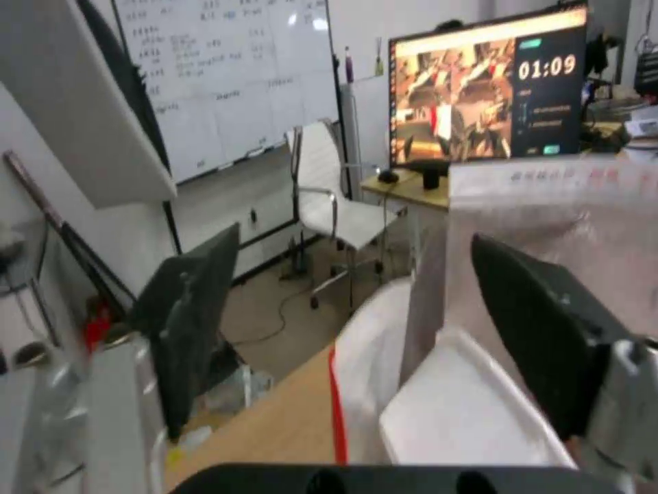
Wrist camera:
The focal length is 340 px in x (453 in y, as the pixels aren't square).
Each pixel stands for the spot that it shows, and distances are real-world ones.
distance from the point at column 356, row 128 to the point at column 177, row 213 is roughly 69 in
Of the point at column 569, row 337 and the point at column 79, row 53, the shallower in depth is the point at column 569, row 337.
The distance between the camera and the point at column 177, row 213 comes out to 103 in.
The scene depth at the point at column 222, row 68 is 100 in.
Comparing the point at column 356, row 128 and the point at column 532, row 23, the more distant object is the point at column 356, row 128.
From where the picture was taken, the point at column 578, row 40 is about 39 in away.
